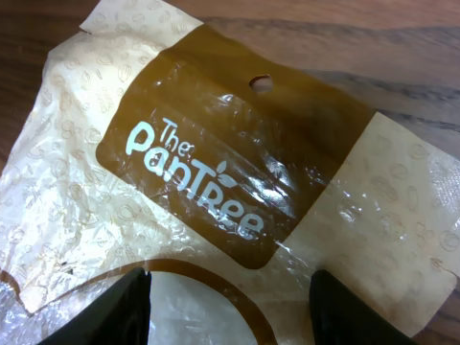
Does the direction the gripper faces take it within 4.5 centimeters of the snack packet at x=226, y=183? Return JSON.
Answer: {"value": true}
